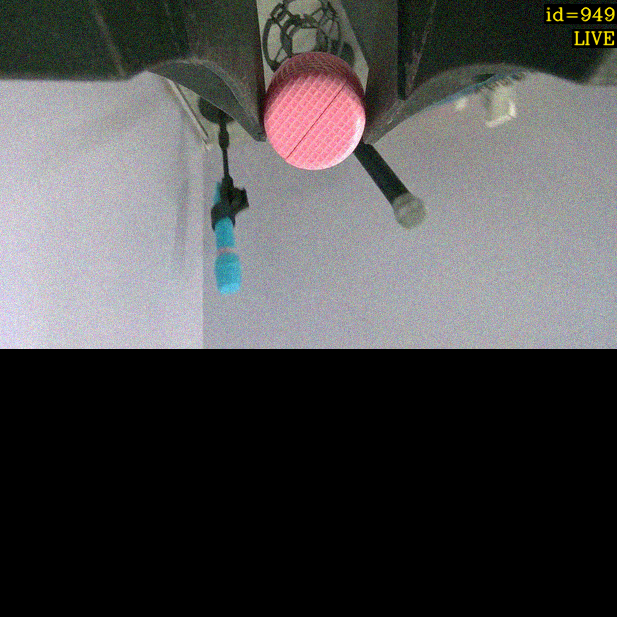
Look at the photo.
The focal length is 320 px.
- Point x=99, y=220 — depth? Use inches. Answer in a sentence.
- In camera coordinates, point x=99, y=220 has a depth of 16 inches.
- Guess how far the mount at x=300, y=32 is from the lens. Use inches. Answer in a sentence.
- The mount at x=300, y=32 has a depth from the camera of 27 inches.
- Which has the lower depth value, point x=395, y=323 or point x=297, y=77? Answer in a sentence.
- Of point x=297, y=77 and point x=395, y=323, the one nearer the lens is point x=297, y=77.
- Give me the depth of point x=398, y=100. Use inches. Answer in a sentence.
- From where the picture was taken, point x=398, y=100 is about 4 inches away.
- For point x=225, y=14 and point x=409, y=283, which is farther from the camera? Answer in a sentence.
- Comparing how far point x=225, y=14 and point x=409, y=283 are from the camera, the farther is point x=409, y=283.
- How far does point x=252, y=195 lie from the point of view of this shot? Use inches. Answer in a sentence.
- From the viewpoint of this photo, point x=252, y=195 is 31 inches away.
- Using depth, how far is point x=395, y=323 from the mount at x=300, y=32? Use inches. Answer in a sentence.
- The Euclidean distance from point x=395, y=323 to the mount at x=300, y=32 measures 24 inches.
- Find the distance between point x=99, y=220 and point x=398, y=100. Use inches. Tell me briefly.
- Straight-line distance, point x=99, y=220 to point x=398, y=100: 17 inches.
